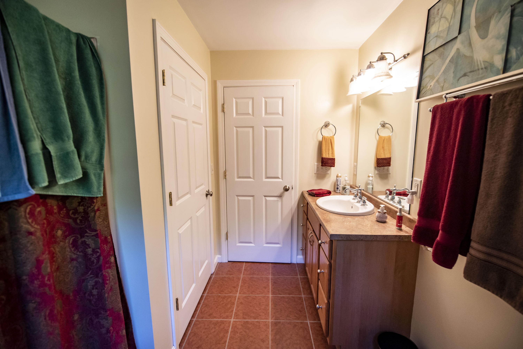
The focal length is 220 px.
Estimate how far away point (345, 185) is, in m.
2.29
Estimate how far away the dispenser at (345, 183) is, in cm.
232.0
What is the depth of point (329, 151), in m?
2.34
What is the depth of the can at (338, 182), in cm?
241.0
